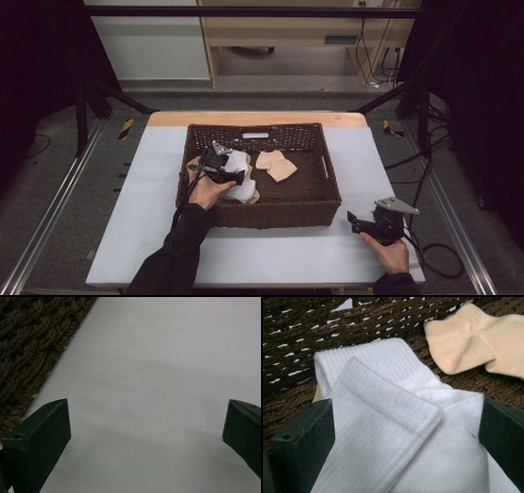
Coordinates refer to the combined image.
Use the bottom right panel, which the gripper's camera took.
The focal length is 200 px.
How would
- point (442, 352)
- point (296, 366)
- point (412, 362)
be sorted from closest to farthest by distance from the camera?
point (412, 362)
point (296, 366)
point (442, 352)

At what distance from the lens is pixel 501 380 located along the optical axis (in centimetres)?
18.2

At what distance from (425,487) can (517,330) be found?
17.4 cm

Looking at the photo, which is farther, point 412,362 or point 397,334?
point 397,334

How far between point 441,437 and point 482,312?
0.17 m

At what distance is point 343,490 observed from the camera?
0.10 m

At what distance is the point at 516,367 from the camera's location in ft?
0.56

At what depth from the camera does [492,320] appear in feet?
0.69

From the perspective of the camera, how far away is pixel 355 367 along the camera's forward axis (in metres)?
0.13

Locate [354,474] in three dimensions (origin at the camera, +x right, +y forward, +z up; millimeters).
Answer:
(-21, 104, -43)

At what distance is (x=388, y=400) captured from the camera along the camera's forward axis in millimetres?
112

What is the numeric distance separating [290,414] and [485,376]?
0.18m

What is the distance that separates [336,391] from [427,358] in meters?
0.10

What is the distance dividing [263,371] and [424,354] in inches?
5.68

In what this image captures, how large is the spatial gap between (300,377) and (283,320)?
0.192 ft

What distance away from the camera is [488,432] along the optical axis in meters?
0.09

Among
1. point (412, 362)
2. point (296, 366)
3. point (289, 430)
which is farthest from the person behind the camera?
point (296, 366)

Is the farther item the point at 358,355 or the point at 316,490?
the point at 358,355

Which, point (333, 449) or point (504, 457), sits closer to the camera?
point (504, 457)

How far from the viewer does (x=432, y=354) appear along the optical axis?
0.19 meters

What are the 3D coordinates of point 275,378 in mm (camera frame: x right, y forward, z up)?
(-105, 169, 14)

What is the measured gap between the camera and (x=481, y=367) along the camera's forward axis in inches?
7.43

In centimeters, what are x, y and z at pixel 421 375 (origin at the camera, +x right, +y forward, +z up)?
(2.0, 14.5, 1.4)
